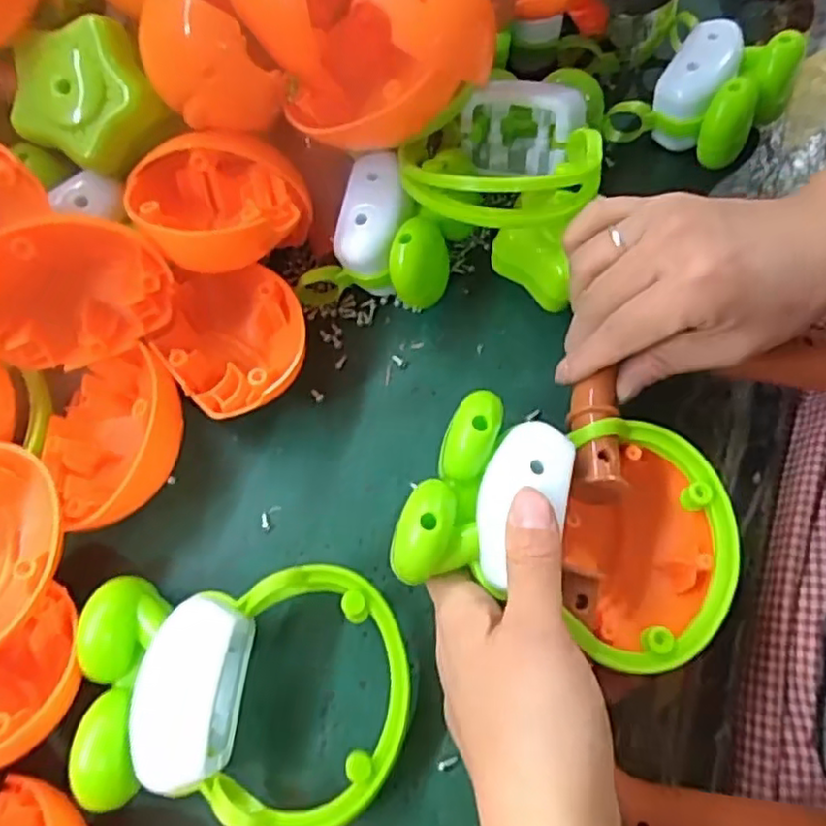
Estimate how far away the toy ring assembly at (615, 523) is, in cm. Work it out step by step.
Endpoints: (440, 448), (740, 573)
True span: about 13.6 cm
Span in the image = sqrt((740 - 440)^2 + (573 - 448)^2) = 325 px
Focal length: about 670 px
Distance = focal length * true span / span in the image = 670 * 13.6 / 325 = 28.0 cm
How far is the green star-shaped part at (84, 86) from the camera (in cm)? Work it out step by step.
Endpoints: (9, 118), (178, 118)
True span: about 7.8 cm
Span in the image = 178 - 9 = 169 px
Distance = focal length * true span / span in the image = 670 * 7.8 / 169 = 30.9 cm
